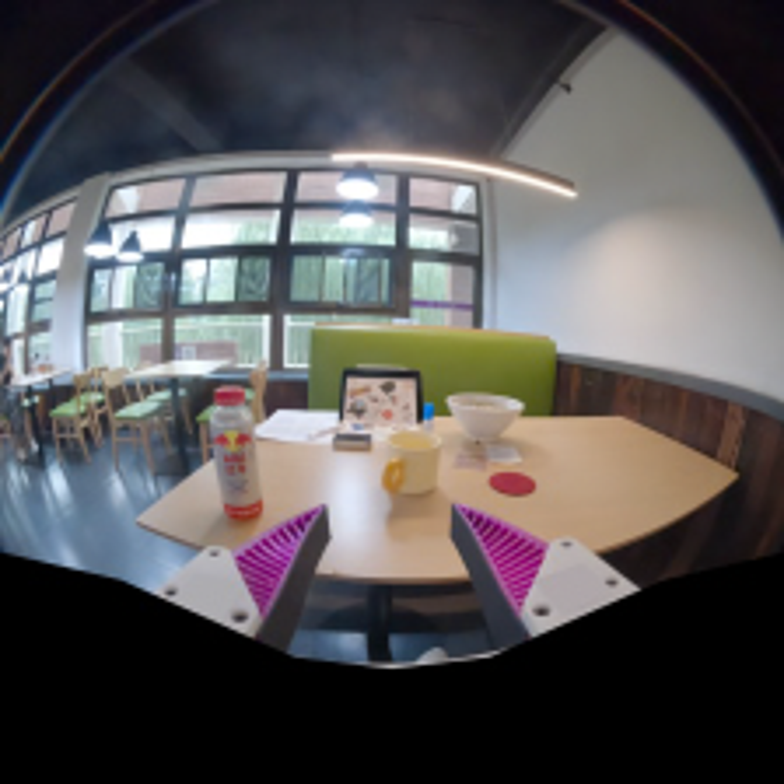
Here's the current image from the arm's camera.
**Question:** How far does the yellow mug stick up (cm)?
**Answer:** 7.6

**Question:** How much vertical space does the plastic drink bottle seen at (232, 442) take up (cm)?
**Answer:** 16.6

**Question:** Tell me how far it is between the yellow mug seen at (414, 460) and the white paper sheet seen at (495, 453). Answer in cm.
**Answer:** 28.4

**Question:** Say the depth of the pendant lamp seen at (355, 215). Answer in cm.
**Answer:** 227.0

